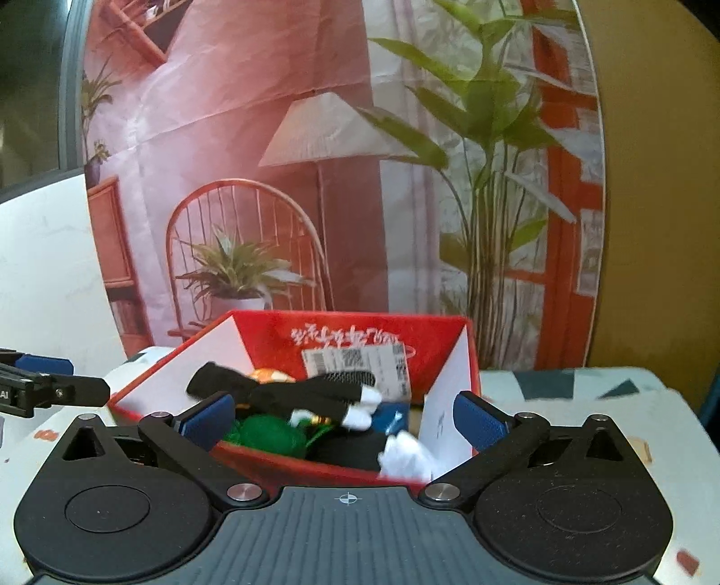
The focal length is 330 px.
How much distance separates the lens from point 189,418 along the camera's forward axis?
0.317ft

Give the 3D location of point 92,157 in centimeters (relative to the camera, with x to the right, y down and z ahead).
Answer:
(-72.7, -44.5, 69.4)

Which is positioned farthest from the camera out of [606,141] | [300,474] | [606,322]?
[606,322]

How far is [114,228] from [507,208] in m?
0.943

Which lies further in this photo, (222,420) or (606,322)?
(606,322)

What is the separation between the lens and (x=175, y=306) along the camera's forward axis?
0.781 metres

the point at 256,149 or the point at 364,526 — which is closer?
the point at 364,526

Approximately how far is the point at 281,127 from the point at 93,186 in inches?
25.29

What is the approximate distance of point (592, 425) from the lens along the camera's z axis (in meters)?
0.070

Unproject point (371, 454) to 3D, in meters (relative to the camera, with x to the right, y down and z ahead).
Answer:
(0.023, 0.120, 0.264)

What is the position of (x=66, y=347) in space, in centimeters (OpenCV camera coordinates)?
(-101.1, 13.4, 91.4)

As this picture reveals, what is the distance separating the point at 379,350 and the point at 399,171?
0.313m

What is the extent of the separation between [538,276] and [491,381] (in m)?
0.206

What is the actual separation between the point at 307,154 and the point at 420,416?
0.466 metres

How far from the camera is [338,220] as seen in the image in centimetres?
58.5

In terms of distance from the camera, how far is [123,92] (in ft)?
1.951

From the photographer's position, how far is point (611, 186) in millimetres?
400

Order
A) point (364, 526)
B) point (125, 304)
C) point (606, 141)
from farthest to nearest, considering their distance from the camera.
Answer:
point (125, 304)
point (606, 141)
point (364, 526)

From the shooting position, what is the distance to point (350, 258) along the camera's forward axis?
0.607 m

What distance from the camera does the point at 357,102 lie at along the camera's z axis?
49.2 cm

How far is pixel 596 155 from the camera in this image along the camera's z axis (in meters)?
0.396

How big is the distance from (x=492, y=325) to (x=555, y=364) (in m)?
0.156

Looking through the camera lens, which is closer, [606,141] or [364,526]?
[364,526]
